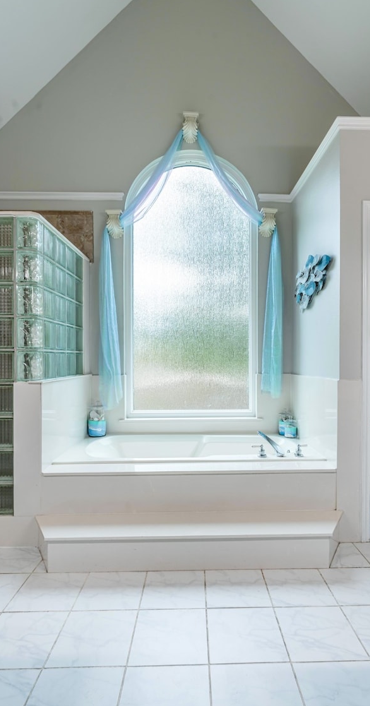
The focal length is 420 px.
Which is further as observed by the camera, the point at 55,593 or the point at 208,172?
the point at 208,172

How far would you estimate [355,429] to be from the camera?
7.50 feet

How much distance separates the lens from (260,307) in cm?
326

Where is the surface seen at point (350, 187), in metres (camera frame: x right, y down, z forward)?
(0.88, -0.88, 2.25)

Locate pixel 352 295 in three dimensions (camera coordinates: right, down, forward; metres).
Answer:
(0.89, -0.31, 2.25)

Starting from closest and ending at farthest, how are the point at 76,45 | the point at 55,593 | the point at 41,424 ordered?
the point at 55,593 → the point at 41,424 → the point at 76,45

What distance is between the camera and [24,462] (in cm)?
222

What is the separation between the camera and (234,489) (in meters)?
2.23

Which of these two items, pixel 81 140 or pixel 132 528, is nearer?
pixel 132 528

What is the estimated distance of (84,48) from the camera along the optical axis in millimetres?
3138

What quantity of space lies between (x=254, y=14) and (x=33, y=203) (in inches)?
84.9

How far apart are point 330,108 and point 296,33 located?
22.1 inches

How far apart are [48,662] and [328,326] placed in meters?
2.02

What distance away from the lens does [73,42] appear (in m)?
3.03

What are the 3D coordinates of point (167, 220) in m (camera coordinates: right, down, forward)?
(-0.14, -1.03, 3.30)

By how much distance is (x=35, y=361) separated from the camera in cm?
223

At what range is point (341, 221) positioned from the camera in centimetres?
224

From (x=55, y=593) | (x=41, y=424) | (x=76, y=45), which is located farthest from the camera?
(x=76, y=45)

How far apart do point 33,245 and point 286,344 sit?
1.96 meters

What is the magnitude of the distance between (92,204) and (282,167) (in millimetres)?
1457

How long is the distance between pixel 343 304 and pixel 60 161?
2295 mm

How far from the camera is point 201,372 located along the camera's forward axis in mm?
3309
